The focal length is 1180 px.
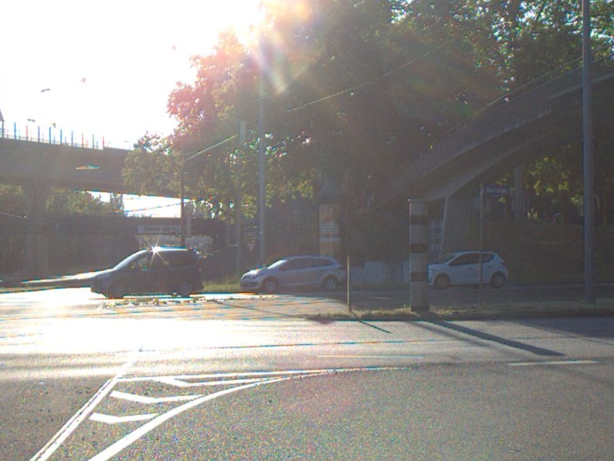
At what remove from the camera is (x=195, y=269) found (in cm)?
4371

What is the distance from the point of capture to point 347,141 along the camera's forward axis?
76.5 metres

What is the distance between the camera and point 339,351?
1798 centimetres

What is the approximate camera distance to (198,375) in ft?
47.7

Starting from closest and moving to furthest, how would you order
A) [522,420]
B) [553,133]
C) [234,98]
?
1. [522,420]
2. [553,133]
3. [234,98]

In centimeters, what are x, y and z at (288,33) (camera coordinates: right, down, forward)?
(-110, -1147, 7209)

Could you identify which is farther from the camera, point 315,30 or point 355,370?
point 315,30

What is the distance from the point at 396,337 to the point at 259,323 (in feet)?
14.1

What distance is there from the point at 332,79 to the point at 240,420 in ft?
194

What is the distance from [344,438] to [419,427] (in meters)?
1.01

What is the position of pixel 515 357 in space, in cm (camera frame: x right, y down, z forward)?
(304, 176, 1721)

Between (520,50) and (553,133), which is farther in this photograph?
(520,50)

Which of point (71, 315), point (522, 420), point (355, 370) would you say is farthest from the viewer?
point (71, 315)

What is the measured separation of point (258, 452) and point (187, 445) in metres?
0.66

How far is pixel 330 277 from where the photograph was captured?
4944cm

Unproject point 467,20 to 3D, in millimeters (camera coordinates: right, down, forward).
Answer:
(9128, -11377, 67499)

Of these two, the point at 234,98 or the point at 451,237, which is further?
the point at 234,98

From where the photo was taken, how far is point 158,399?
39.9ft

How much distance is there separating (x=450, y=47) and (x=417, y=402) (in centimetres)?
5587

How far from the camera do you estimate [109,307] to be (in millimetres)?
30550

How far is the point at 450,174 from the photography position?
6409cm

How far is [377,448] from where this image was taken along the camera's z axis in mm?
9419

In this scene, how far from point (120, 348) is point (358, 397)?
689 centimetres
